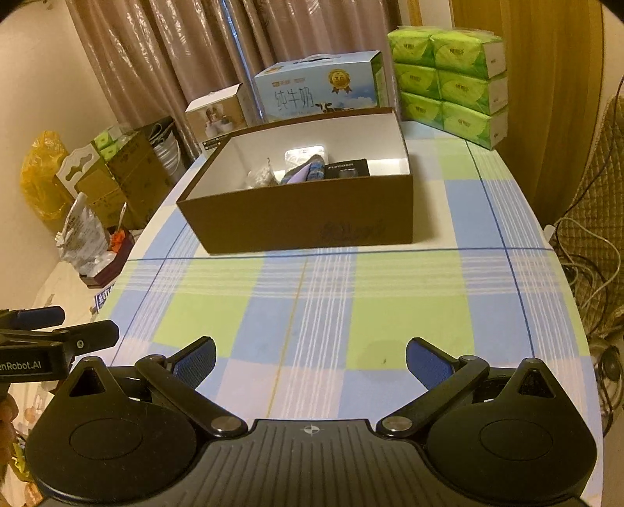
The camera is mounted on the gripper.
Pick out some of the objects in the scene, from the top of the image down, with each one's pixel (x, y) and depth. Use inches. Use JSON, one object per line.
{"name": "green tissue pack", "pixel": [410, 45], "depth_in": 18.6}
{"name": "green tissue pack", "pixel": [477, 54], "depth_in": 14.0}
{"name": "green tissue pack", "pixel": [416, 79], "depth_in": 21.3}
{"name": "blue milk carton box", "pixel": [315, 84], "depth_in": 20.8}
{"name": "green tissue pack", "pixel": [488, 97], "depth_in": 16.3}
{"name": "green tissue pack", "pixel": [426, 110], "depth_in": 23.1}
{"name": "brown cardboard box", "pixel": [213, 116], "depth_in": 22.8}
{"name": "green tissue pack", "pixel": [484, 130], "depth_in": 18.9}
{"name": "black small box", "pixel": [357, 168], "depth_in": 18.6}
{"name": "brown cardboard box", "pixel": [135, 176], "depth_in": 44.9}
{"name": "clear plastic bag", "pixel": [263, 176], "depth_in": 19.0}
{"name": "brown cardboard box", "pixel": [376, 208], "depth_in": 14.2}

